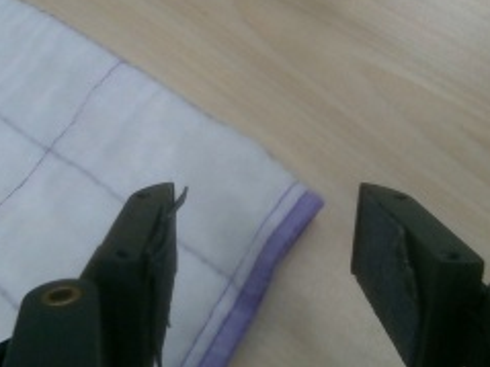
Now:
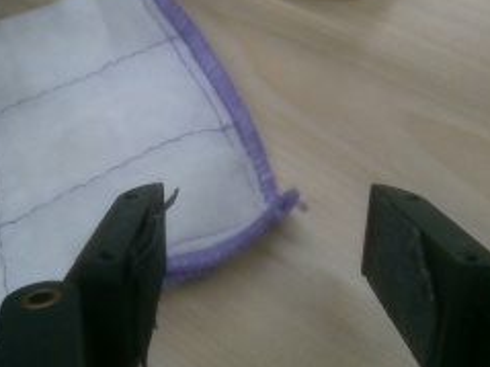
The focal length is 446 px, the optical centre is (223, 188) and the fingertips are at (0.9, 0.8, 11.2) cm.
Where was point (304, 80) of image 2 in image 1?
[284, 30]
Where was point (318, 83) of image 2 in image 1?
[296, 33]
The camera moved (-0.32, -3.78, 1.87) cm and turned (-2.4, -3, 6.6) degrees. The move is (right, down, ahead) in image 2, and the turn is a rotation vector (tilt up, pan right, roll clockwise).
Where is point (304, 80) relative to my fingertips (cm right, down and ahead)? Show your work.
Same point in image 1: (284, 30)
Lens distortion: small
With the camera's turn undone = (284, 30) rotated by (2.4, 3, -6.6) degrees = (289, 0)
Shift in y = 0 - 80 = -80 px
Pixels from centre = 0 - 188 = -188 px
Depth = (focal length * move down - pixels from centre * move ahead) / shift = (446 * (-3.78) - (-188) * 1.87) / (-80) = (-1685.88 - (-351.56)) / (-80) = -1334.32 / (-80) = 16.7 cm
Right of the camera = (x - centre x) * depth / focal length = (304 - 223) * 16.7 / 446 = 3.0 cm
Down from the camera = (y - centre y) * depth / focal length = (80 - 188) * 16.7 / 446 = -4.0 cm
Offset = (right, down, depth) - fingertips = (3.0, -4.0, 16.7) - (0.9, 0.8, 11.2) = (2.1, -4.8, 5.5) cm
If I closed now, would that point be between the fingertips? no
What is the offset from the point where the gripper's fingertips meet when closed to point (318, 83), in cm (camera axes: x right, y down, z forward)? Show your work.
Same point in image 1: (296, 33)
Lens distortion: small
With the camera's turn undone = (296, 33) rotated by (2.4, 3, -6.6) degrees = (302, 1)
Shift in y = 1 - 83 = -82 px
Pixels from centre = 1 - 188 = -187 px
Depth = (focal length * move down - pixels from centre * move ahead) / shift = (446 * (-3.78) - (-187) * 1.87) / (-82) = (-1685.88 - (-349.69)) / (-82) = -1336.19 / (-82) = 16.3 cm
Right of the camera = (x - centre x) * depth / focal length = (318 - 223) * 16.3 / 446 = 3.5 cm
Down from the camera = (y - centre y) * depth / focal length = (83 - 188) * 16.3 / 446 = -3.8 cm
Offset = (right, down, depth) - fingertips = (3.5, -3.8, 16.3) - (0.9, 0.8, 11.2) = (2.6, -4.6, 5.1) cm
If I closed now, would that point be between the fingertips? no
